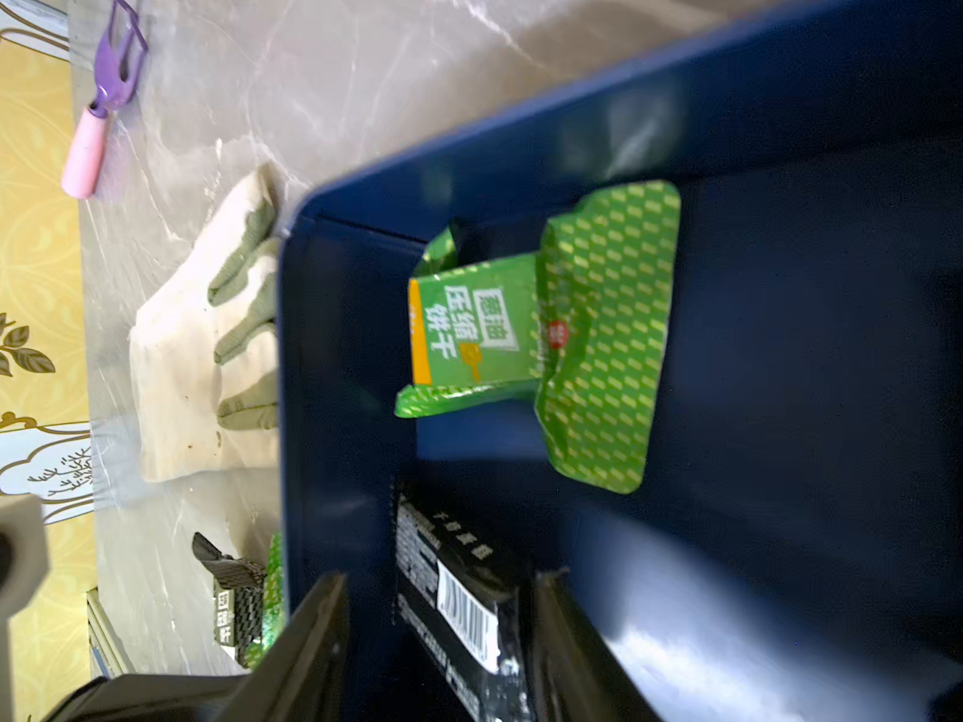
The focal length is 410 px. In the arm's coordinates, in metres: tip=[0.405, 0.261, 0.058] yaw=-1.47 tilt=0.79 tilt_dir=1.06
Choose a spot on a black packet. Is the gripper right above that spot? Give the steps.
Black packet: pixel (464, 590)
Where the gripper would land: (463, 568)
Error right in the image ≈ 0.003 m
Error up in the image ≈ -0.003 m
Image right, in the arm's axes = (cos(yaw), sin(yaw)) = (cos(-1.47), sin(-1.47)) = (0.101, -0.995)
Image up, in the arm's axes = (-sin(yaw), cos(yaw)) = (0.995, 0.101)
Move = error right × image right + error up × image up = 0.003 × (0.101, -0.995) + (-0.003) × (0.995, 0.101) = (-0.003, -0.003) m
New position = tip + move = (0.405, 0.261) + (-0.003, -0.003) = (0.402, 0.258) m
Length of the move = √((-0.003)² + (-0.003)²) = 0.004 m
Lined up (within 0.02 m)? 0.004 < 0.02, so yes
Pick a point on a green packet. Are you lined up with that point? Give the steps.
Green packet: pixel (585, 294)
Where the gripper would land: (463, 568)
Error right in the image ≈ 0.023 m
Error up in the image ≈ 0.067 m
Image right, in the arm's axes = (cos(yaw), sin(yaw)) = (cos(-1.47), sin(-1.47)) = (0.101, -0.995)
Image up, in the arm's axes = (-sin(yaw), cos(yaw)) = (0.995, 0.101)
Move = error right × image right + error up × image up = 0.023 × (0.101, -0.995) + 0.067 × (0.995, 0.101) = (0.069, -0.016) m
New position = tip + move = (0.405, 0.261) + (0.069, -0.016) = (0.474, 0.245) m
Length of the move = √(0.069² + (-0.016)²) = 0.071 m
Lined up (within 0.02 m)? 0.071 ≥ 0.02, so no
